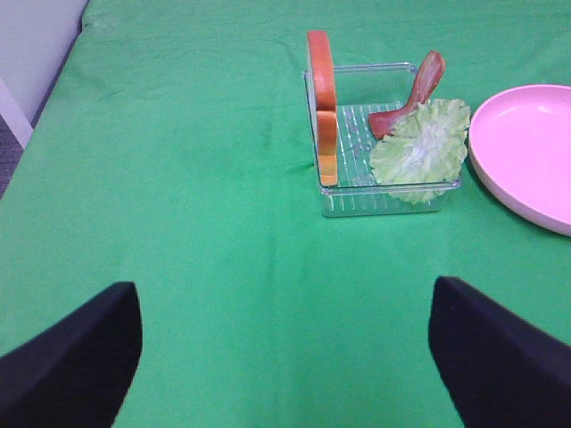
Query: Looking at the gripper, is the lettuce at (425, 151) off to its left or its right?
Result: Confirmed: right.
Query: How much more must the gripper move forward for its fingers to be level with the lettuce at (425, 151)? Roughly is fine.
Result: 34cm.
